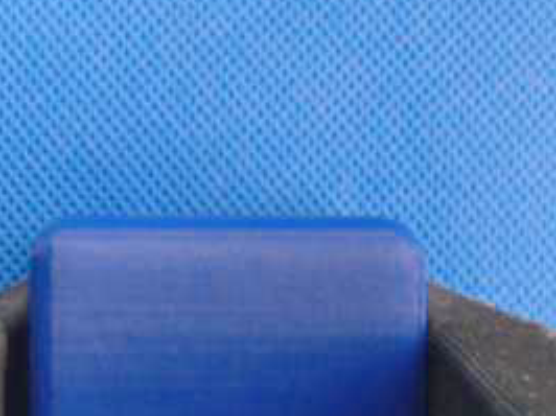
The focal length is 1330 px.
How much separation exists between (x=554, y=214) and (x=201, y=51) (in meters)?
0.05

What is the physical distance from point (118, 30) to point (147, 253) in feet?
0.16

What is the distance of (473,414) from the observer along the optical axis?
5.07 inches

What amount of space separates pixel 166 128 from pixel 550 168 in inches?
2.08

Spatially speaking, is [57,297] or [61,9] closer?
[57,297]

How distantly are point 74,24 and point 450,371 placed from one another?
7.4 centimetres

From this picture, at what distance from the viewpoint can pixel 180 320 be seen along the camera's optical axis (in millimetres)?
139

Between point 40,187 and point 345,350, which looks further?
point 40,187

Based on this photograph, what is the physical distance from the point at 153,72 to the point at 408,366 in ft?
0.20

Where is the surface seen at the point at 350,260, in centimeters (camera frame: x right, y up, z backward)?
(0.8, -0.6, -14.1)

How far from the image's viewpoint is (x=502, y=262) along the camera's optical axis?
184 mm

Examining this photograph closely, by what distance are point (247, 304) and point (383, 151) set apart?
49 mm

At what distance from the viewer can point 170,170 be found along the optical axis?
0.18 m

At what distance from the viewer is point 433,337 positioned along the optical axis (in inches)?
5.64

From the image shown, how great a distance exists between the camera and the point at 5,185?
17.7cm

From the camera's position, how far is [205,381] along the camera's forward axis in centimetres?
13.9

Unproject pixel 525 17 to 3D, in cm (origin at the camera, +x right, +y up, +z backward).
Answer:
(3.3, 2.6, -18.4)

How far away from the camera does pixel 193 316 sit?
0.14 metres

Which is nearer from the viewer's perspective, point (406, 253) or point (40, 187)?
point (406, 253)

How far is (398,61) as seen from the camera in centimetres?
18.2

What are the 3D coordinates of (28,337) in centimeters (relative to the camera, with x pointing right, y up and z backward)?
(-2.8, -1.5, -14.9)
